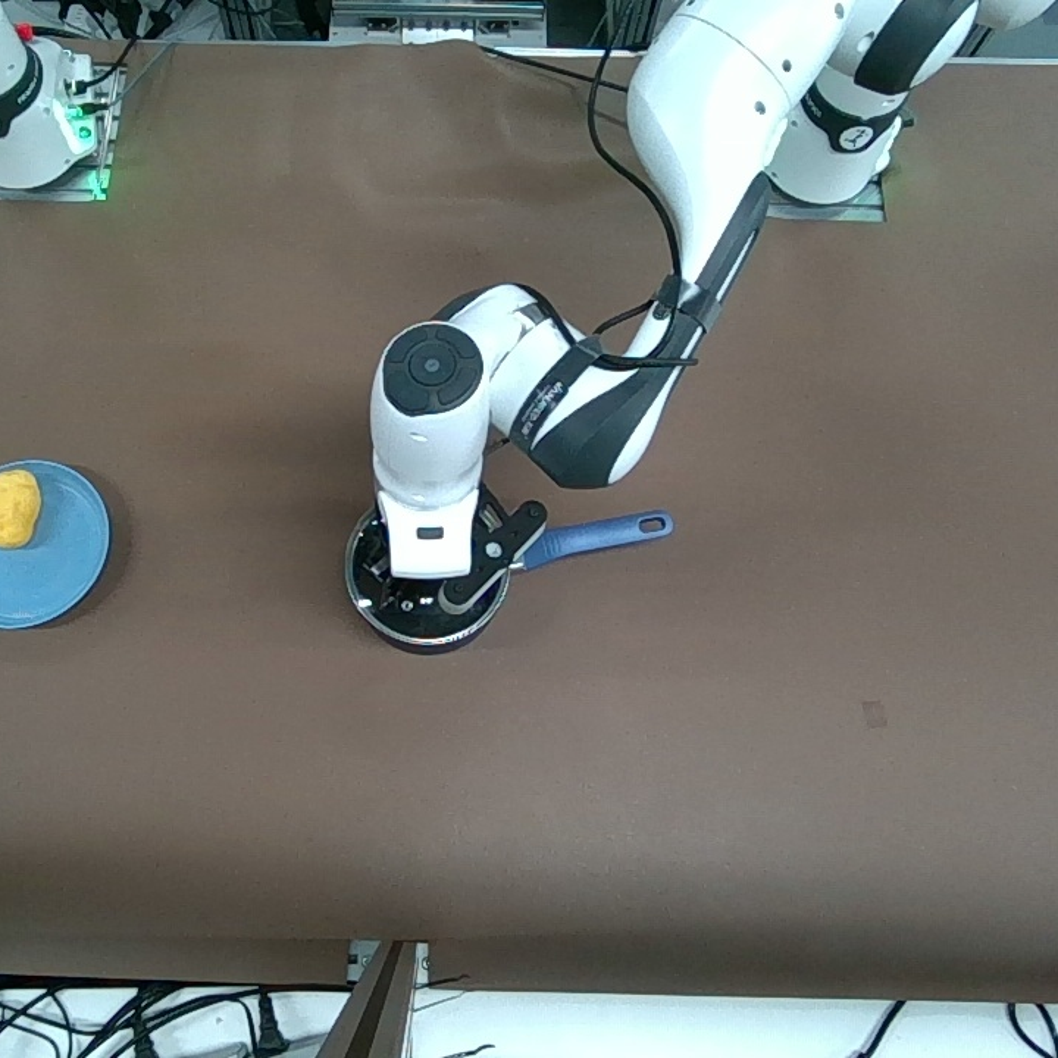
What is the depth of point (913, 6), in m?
0.678
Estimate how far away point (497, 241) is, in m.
1.222
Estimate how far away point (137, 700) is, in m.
1.047
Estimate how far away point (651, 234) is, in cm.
123.6
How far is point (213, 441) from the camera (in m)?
1.144
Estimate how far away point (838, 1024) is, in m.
0.949
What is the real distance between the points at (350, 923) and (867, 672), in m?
0.622
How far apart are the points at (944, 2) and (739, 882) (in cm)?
79.7
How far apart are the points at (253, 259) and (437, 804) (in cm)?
71.1
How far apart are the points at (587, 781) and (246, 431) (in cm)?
56.0
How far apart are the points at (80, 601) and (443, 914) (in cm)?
52.0
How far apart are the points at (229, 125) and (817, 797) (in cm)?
110.5
